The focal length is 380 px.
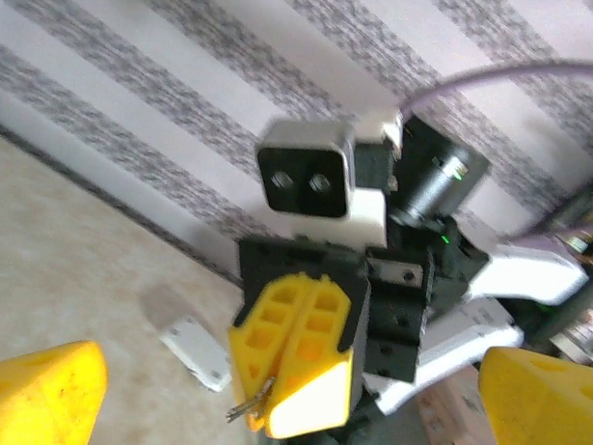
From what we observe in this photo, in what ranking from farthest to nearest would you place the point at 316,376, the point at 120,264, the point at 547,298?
the point at 120,264 → the point at 547,298 → the point at 316,376

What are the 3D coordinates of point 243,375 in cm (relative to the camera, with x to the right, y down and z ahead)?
(-2.0, 5.7, 14.1)

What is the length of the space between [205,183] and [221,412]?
39.8 centimetres

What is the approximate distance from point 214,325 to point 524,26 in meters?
0.676

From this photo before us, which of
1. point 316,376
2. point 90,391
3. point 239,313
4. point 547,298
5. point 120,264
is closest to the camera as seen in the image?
point 90,391

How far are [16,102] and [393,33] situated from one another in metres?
0.659

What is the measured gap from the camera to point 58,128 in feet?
2.217

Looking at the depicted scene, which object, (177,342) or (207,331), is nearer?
(177,342)

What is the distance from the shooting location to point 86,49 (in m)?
0.621

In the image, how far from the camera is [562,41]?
60.1cm

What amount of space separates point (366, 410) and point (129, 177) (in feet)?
1.866

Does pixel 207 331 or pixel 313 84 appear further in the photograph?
pixel 313 84

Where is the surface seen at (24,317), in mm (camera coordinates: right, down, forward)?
(-306, 106, 416)

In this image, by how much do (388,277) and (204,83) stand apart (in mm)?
555

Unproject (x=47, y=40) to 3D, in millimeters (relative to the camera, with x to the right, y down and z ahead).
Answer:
(-412, -302, 616)

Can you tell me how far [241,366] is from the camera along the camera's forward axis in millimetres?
144

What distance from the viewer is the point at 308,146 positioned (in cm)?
15.8

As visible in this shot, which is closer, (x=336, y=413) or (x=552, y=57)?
(x=336, y=413)

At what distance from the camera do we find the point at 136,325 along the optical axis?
19.90 inches

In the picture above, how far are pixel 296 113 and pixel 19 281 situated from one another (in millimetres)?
470

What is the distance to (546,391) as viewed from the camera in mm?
72

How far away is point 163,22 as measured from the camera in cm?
60.1

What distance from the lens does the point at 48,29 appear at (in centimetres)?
60.9
